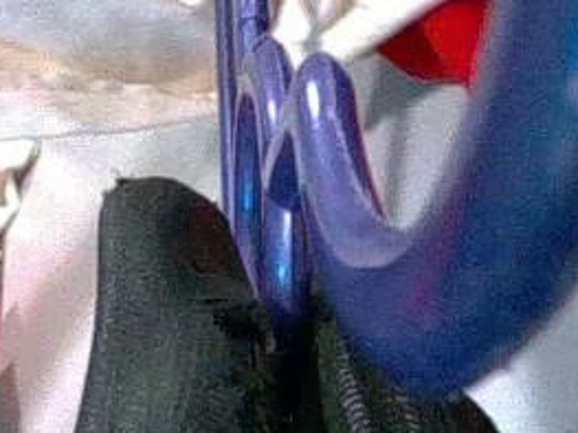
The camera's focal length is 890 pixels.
[request] Depth reading at the spot at column 306, row 179 (inches)? A rough figure will do.
[reply] 3
[request] Give me the depth of the spot at column 108, row 262. Use inches. A rough figure will do.
[reply] 3
[request] Give the depth of the spot at column 319, row 135 relative to the camera. Use inches. A rough figure will do.
[reply] 3
[request] Between the spot at column 438, row 5 and the spot at column 104, row 328, what's closest to the camera?
[reply] spot at column 104, row 328
